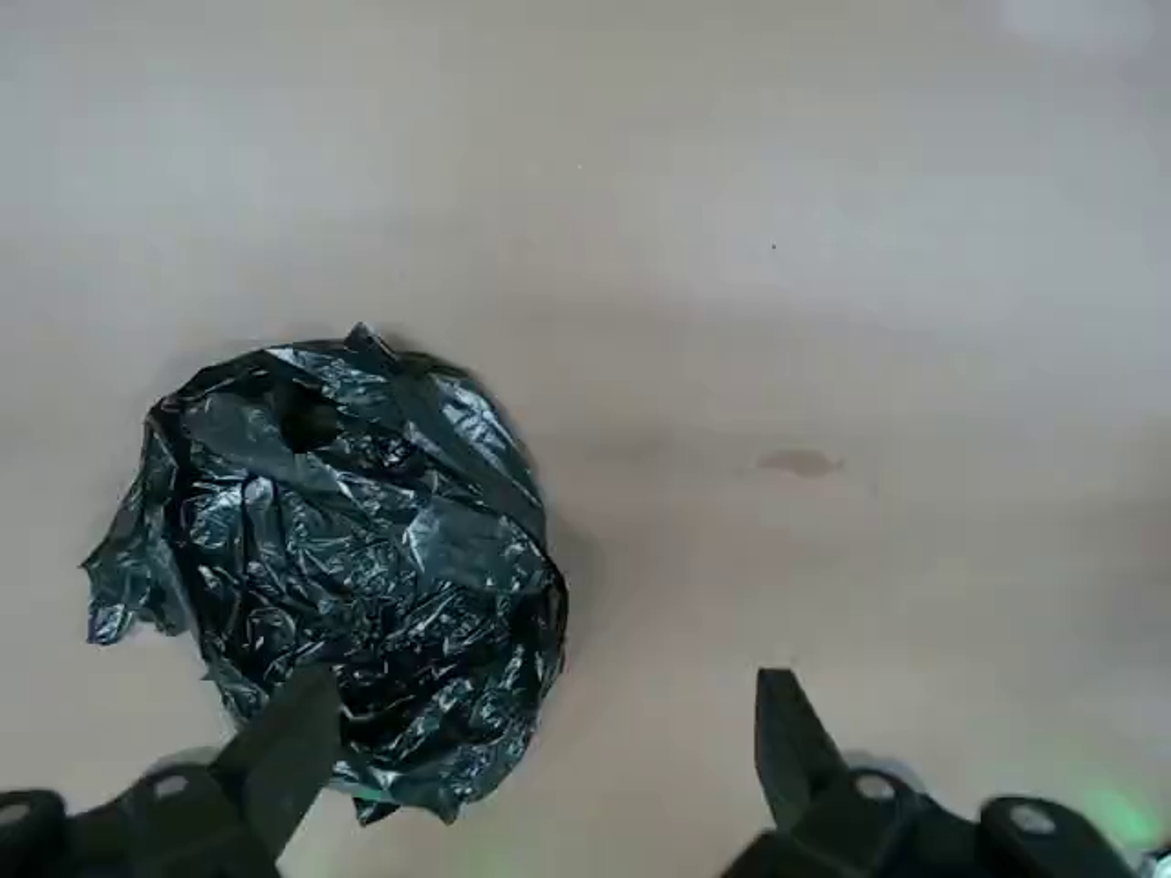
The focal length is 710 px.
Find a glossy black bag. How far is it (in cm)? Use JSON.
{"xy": [405, 531], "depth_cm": 45.8}
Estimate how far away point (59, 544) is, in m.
0.530
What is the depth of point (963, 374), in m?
0.658
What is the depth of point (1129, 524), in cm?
75.4
